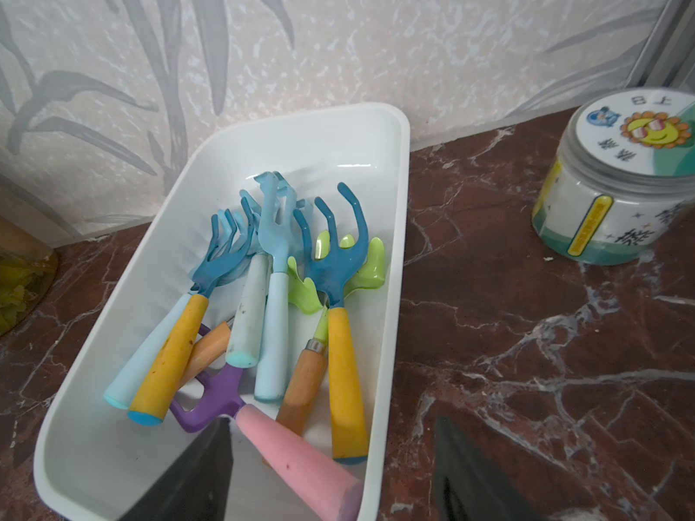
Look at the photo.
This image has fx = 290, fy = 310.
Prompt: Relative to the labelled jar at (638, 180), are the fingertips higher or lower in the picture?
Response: lower

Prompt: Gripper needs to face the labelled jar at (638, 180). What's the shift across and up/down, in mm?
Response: right: 181, up: 51

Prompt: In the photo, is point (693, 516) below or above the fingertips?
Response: below

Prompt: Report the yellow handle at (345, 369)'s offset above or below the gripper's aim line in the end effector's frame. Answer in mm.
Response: down: 75

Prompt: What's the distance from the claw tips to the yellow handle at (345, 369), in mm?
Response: 124

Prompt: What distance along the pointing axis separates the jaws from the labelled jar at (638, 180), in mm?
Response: 113

